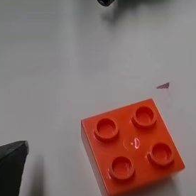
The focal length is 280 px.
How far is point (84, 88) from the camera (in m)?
0.139
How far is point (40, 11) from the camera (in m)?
0.158
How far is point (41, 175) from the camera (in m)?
0.121
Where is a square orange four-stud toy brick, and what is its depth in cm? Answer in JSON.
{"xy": [133, 148], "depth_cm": 10.6}
